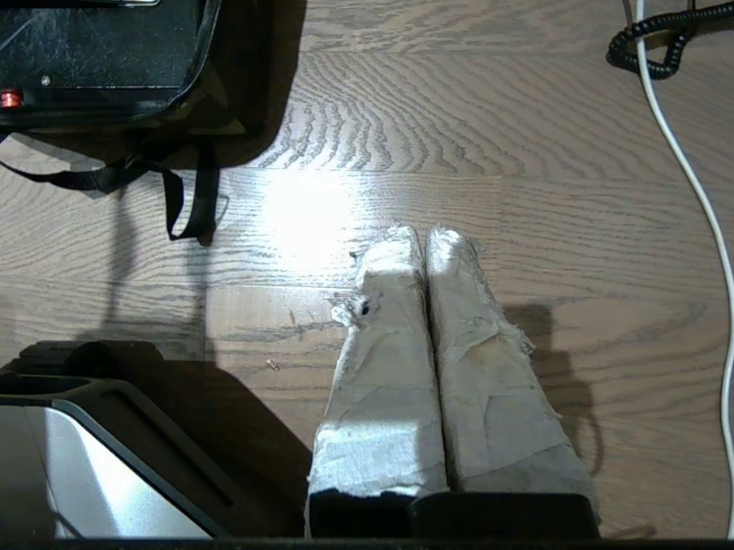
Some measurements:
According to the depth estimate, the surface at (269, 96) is 59.1 centimetres from the camera.
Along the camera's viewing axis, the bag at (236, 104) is 50.9 centimetres out.
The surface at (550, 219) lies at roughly 57.5 centimetres from the camera.
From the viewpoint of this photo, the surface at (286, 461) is 59.9 centimetres away.
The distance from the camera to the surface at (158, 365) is 60.1 centimetres.
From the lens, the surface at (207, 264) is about 59.6 centimetres away.
